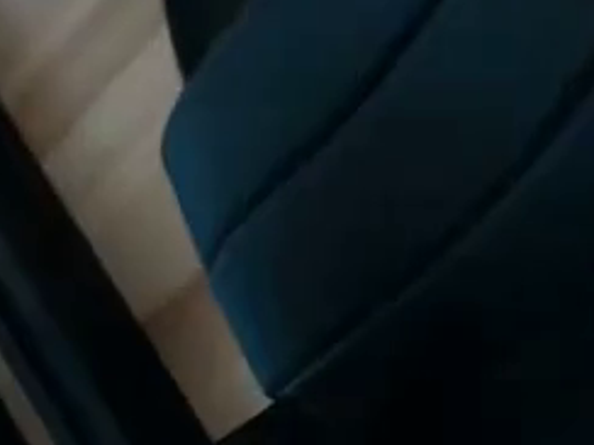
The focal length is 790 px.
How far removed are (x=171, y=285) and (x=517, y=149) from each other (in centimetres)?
11.1

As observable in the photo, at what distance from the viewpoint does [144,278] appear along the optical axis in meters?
0.188

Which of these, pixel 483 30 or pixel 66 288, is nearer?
pixel 483 30

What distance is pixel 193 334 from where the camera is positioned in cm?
18.2

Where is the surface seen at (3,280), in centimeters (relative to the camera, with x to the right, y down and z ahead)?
(-6.3, 1.3, 19.4)

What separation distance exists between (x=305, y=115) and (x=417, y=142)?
1.7cm

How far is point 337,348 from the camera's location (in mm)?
104

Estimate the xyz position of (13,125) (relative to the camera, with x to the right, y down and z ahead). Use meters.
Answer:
(-0.064, -0.023, 0.205)

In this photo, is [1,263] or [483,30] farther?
[1,263]

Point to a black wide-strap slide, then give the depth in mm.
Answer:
[507,173], 88 mm

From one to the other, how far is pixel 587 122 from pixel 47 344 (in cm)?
14.0

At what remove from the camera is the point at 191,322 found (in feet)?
0.597

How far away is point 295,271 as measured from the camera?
0.107 meters

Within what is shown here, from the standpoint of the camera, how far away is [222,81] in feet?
0.370

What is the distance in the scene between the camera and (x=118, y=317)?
0.189 metres

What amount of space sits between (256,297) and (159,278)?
8.0cm

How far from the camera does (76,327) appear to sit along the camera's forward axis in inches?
7.31

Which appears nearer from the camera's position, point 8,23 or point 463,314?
point 463,314
